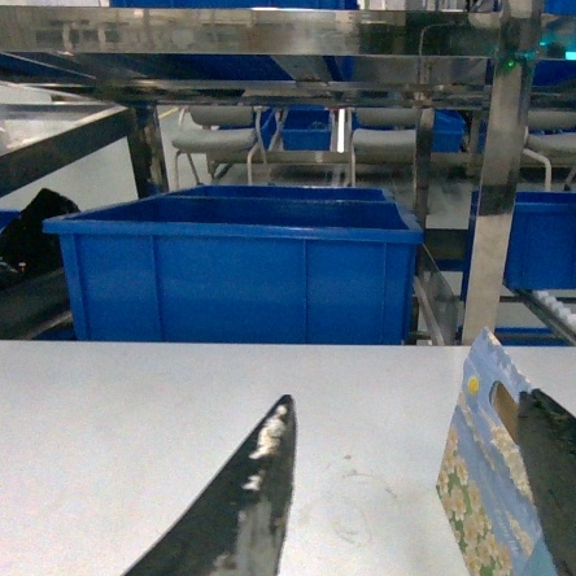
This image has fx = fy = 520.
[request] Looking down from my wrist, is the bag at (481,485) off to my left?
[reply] no
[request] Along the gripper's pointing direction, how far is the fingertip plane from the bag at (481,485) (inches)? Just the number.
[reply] 5.8
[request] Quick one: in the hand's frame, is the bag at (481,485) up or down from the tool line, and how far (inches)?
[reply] down 8.2
